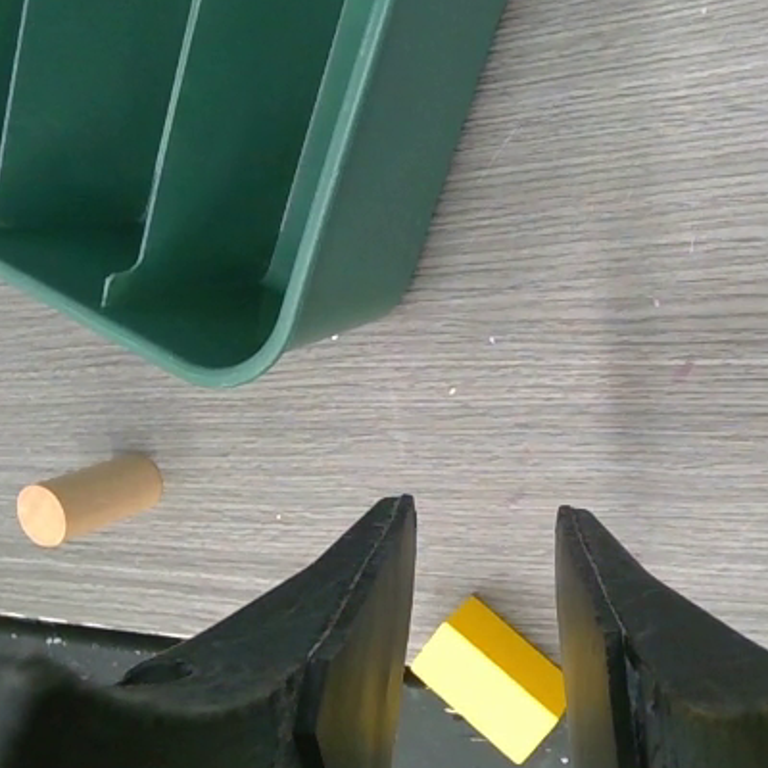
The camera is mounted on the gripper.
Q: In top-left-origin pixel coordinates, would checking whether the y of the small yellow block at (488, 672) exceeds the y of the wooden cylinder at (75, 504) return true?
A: Yes
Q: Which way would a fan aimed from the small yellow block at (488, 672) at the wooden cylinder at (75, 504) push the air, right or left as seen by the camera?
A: Left
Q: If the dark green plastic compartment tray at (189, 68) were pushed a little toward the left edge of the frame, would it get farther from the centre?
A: Yes
